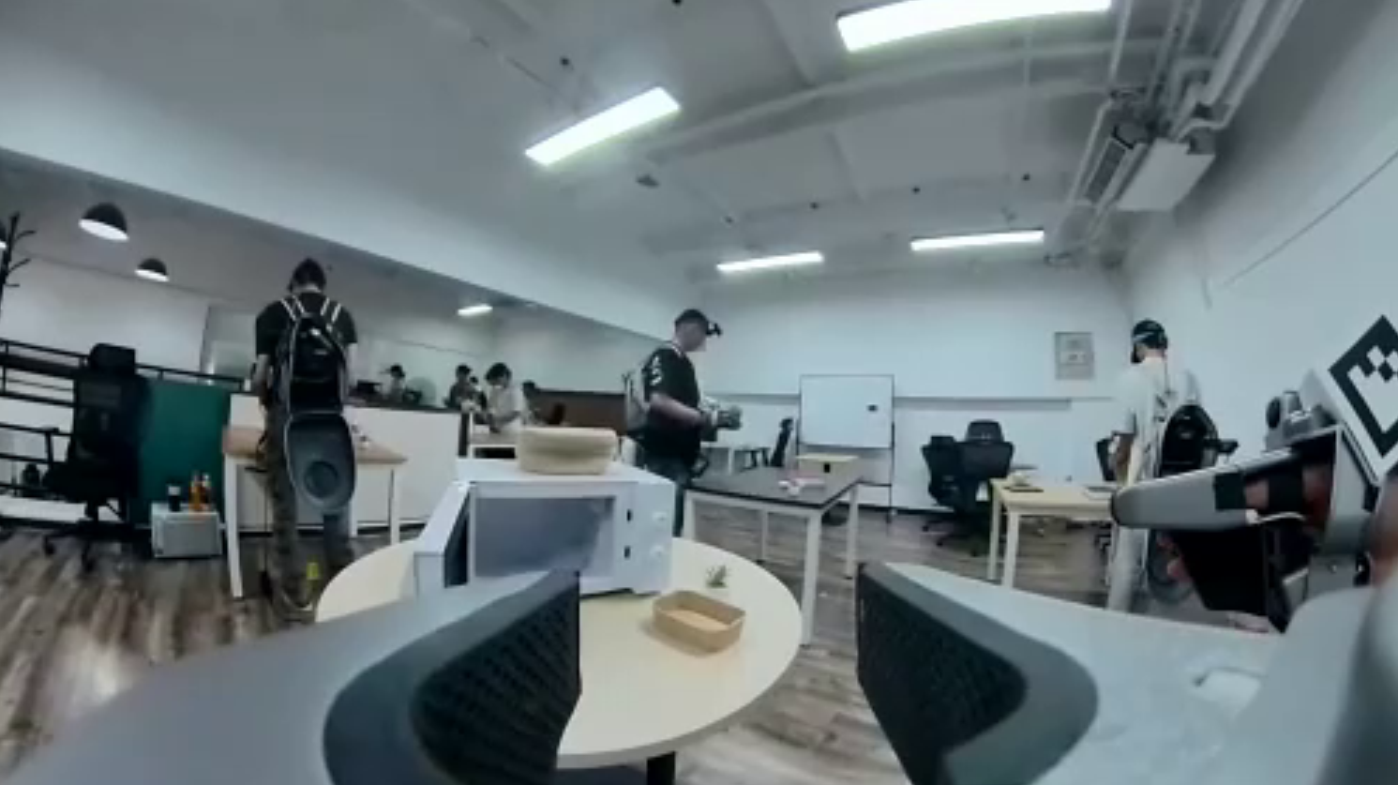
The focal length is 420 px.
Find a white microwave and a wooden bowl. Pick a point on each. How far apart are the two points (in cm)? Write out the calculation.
White microwave: at (544, 527), depth ≈ 81.7 cm
Wooden bowl: at (566, 451), depth ≈ 85.9 cm
Gap across the image ≈ 16.2 cm
Depth gap = 85.9 − 81.7 = 4.2 cm
Total distance = √(gap across the image² + depth gap²) = √(16.2² + 4.2²) = 16.7 cm
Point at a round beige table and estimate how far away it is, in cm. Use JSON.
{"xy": [634, 682], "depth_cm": 55.1}
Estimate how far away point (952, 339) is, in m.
4.952
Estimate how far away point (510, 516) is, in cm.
76.9
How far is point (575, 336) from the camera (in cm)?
645.4
